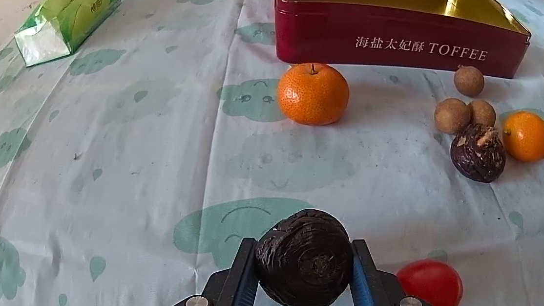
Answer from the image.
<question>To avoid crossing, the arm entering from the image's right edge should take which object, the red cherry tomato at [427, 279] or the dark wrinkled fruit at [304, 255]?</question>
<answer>the red cherry tomato</answer>
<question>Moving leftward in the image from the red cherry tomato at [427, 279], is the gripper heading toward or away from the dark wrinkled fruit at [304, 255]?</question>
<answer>toward</answer>
